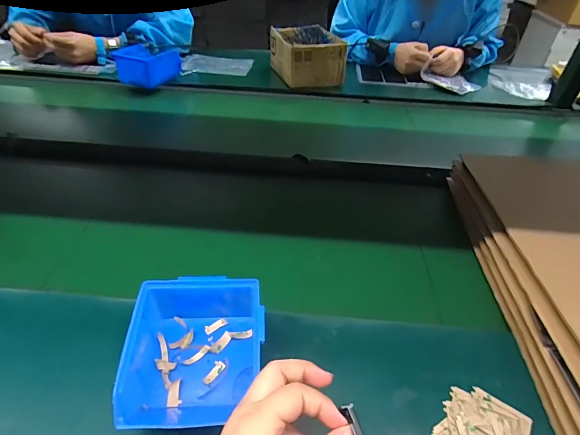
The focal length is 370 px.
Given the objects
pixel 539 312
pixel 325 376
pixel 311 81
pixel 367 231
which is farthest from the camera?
pixel 311 81

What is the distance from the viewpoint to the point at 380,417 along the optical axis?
36.6 cm

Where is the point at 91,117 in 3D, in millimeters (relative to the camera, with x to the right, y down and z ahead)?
(-549, -277, 1028)

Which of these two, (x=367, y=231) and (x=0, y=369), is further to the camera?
(x=367, y=231)

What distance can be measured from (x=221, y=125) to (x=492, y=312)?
26.09 inches

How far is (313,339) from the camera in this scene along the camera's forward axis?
16.30 inches

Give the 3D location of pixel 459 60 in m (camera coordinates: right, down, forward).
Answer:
(0.474, -0.437, 1.049)

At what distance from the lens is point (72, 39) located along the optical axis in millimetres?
936

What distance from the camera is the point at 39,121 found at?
43.47 inches

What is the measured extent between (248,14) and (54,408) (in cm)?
269.6

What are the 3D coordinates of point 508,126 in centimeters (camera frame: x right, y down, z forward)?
(55.0, -22.9, 94.7)

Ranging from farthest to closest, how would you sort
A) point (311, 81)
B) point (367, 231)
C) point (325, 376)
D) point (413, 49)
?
point (413, 49) → point (311, 81) → point (367, 231) → point (325, 376)

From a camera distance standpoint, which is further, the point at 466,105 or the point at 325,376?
the point at 466,105

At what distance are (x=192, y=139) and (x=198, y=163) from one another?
12.5cm

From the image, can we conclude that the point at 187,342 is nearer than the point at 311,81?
Yes

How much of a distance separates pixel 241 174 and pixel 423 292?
481mm

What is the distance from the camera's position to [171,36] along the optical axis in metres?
1.057

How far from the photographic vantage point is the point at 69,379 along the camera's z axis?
393 millimetres

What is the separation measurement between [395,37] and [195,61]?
61.2cm

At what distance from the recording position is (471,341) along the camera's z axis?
1.395 feet

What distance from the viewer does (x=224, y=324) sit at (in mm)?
421

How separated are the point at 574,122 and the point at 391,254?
81.3 centimetres

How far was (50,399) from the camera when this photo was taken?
37.1cm
